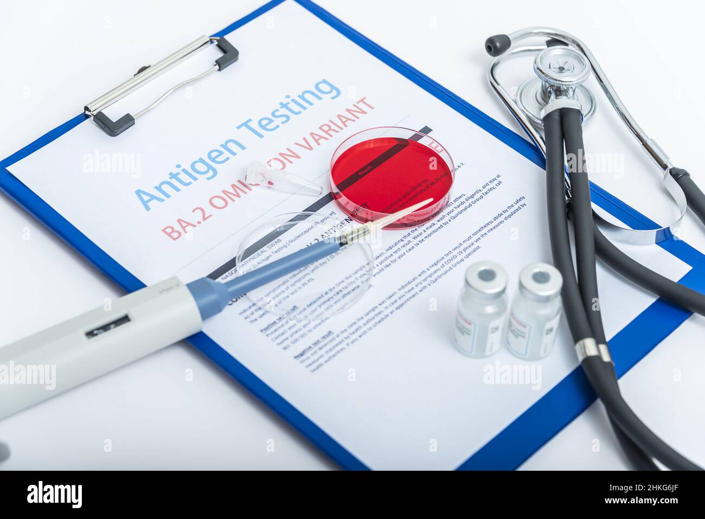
need width of the stethoscope chest piece
1: 8.9 centimetres
2: 4.9 centimetres
2: 4.9 centimetres
Depth of the metal clipboard clip from the viewer?
1: 71.4 centimetres
2: 38.0 centimetres
1: 71.4 centimetres
Taking depth into account, what's the distance between the silver vial cap near (486, 280) and the metal clipboard clip near (151, 75)?
1: 27.0 centimetres
2: 46.8 centimetres
1: 27.0 centimetres
Does the petri dish near (309, 280) surpass 20 centimetres in width?
1: Yes
2: No
2: No
Width of the vaccine vial near (481, 310) please.
1: 9.3 centimetres
2: 2.3 centimetres
3: 1.1 centimetres
4: 4.6 centimetres
2: 2.3 centimetres
would the silver vial cap near (486, 280) be more than 0.9 centimetres across
1: No
2: Yes
2: Yes
How long is the vaccine vial near (481, 310) from one end to the other?
1: 2.8 centimetres
2: 4.8 centimetres
3: 8.1 centimetres
4: 1.6 centimetres
2: 4.8 centimetres
